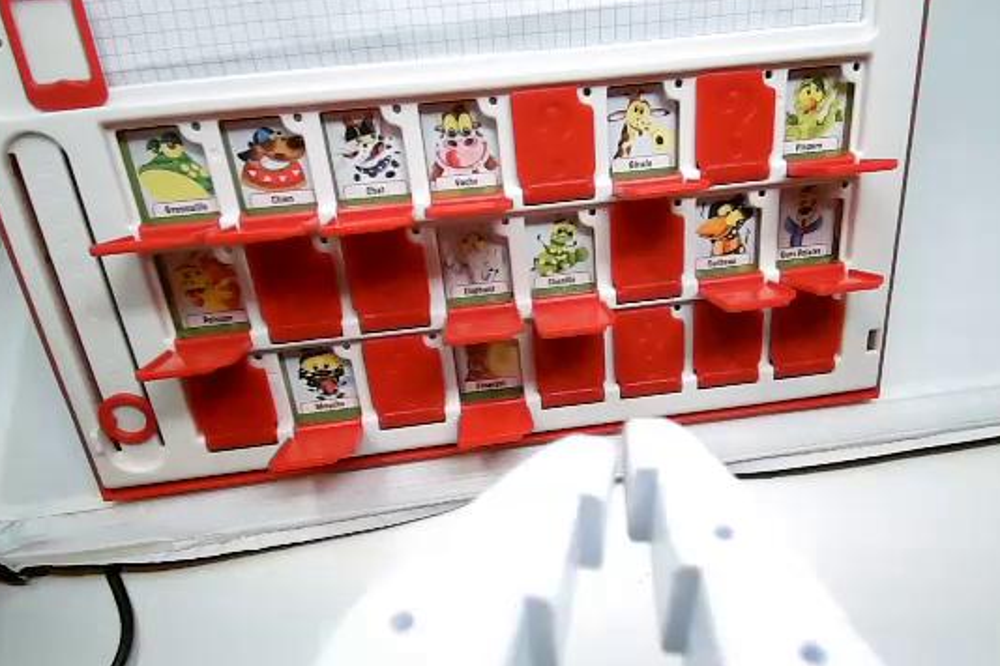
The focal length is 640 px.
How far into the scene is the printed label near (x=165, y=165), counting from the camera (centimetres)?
21.6 cm

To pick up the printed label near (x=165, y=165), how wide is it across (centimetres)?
2.5 cm

